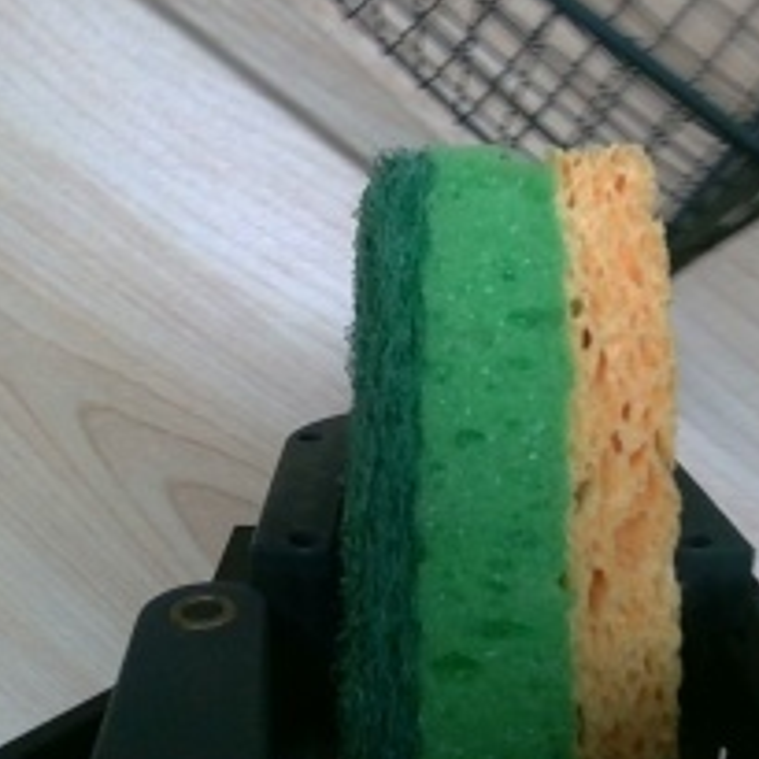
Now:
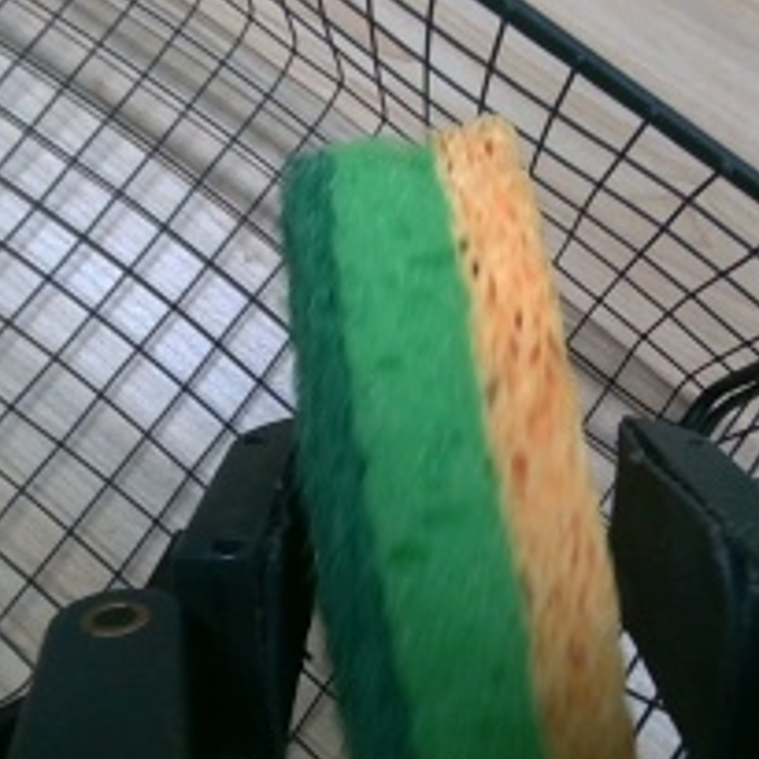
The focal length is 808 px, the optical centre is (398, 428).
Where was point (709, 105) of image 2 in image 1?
out of view
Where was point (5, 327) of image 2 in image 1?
out of view
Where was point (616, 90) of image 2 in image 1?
moved
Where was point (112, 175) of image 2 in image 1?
out of view
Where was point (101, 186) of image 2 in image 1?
out of view
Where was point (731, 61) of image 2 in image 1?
out of view
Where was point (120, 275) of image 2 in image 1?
out of view
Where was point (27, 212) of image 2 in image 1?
out of view
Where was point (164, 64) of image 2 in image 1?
out of view
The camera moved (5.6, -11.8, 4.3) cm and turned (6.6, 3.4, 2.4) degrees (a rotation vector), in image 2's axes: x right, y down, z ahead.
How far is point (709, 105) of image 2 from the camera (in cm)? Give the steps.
In image 1: out of view, so can't triangulate
Estimated depth ≈ 19.6 cm
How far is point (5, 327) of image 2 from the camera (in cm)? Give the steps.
In image 1: out of view, so can't triangulate
Estimated depth ≈ 17.6 cm
